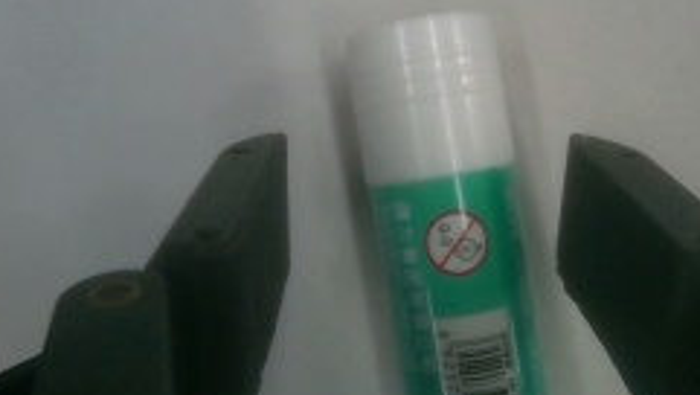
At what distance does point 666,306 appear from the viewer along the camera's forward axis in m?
0.071

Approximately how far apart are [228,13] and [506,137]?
0.198 ft

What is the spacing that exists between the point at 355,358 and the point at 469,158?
51mm

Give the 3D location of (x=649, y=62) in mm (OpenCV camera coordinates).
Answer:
(59, -27, 121)

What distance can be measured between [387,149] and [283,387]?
5.6 centimetres

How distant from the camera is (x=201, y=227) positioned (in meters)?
0.074

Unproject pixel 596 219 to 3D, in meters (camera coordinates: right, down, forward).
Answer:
(0.034, 0.003, 0.086)

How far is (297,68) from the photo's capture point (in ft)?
0.405

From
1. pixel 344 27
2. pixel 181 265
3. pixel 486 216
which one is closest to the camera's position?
pixel 181 265

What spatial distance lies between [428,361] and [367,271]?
0.027 meters

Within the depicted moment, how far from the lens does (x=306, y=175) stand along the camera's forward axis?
125 millimetres

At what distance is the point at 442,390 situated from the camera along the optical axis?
0.103m

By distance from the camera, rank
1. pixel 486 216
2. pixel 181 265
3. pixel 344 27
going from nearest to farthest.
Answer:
pixel 181 265 < pixel 486 216 < pixel 344 27

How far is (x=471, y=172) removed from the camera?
3.88 inches

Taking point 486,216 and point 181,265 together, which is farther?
point 486,216

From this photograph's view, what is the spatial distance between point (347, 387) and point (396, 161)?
0.170ft

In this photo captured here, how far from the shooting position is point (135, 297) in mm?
66

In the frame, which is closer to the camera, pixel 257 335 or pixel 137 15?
pixel 257 335

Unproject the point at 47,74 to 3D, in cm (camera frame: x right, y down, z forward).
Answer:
(-6.0, -2.5, 12.5)

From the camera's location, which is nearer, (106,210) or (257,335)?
(257,335)

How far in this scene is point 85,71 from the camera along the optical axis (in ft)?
0.410

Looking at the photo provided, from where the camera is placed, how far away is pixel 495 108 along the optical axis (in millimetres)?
100

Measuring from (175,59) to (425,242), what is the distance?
0.205 ft
